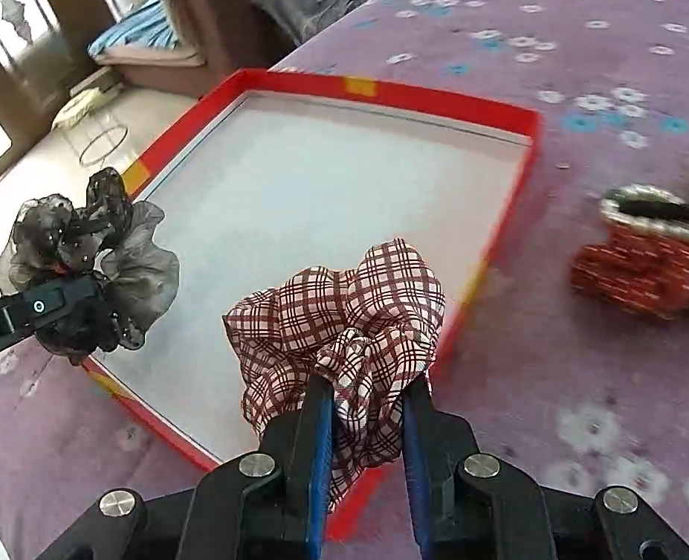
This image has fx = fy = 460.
Find the table. Give the pixel, then the depth in centimeters. -> (630, 58), 31.3 cm
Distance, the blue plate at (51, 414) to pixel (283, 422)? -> Not visible.
